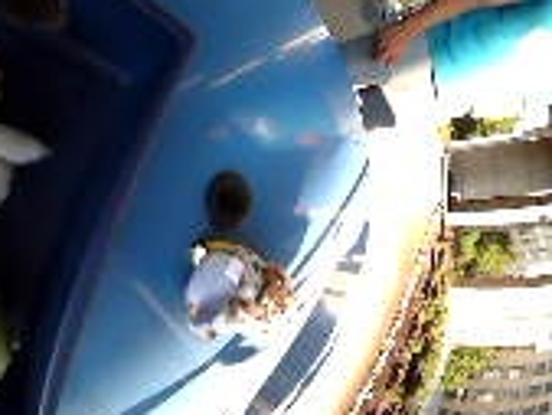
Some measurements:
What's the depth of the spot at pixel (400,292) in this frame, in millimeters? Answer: 4342 millimeters
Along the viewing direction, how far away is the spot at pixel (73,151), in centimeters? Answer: 16.2 centimeters
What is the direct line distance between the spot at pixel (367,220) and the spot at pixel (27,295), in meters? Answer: 0.713 meters
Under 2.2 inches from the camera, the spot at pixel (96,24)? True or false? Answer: false
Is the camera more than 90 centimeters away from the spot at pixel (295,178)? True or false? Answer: false
